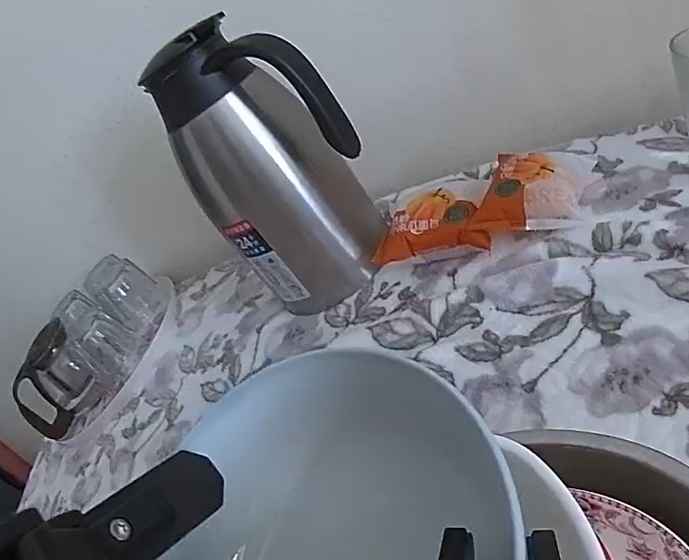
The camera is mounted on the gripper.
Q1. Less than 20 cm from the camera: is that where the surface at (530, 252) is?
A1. No

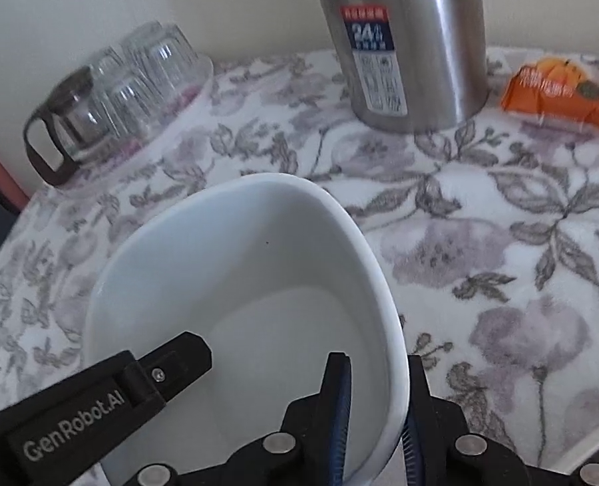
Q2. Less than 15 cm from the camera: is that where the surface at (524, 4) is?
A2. No

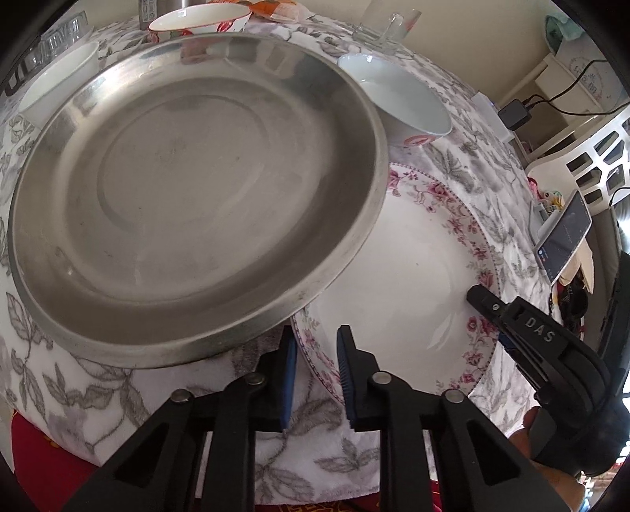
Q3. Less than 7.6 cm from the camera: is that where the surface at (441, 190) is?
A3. No

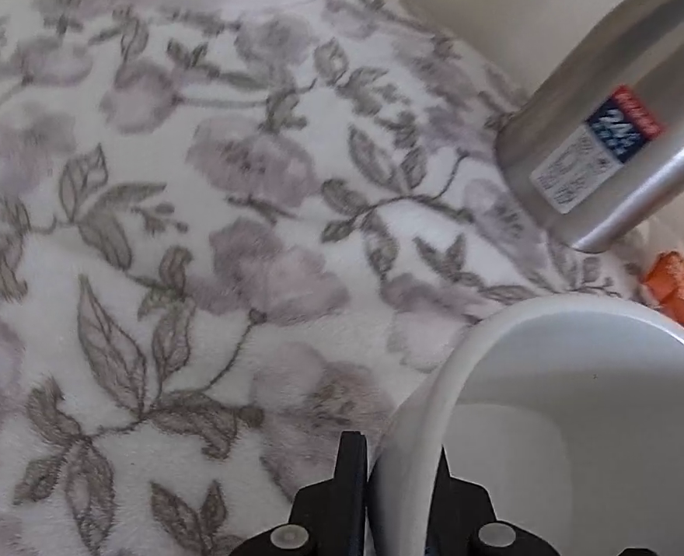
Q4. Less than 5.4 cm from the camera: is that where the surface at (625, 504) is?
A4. No

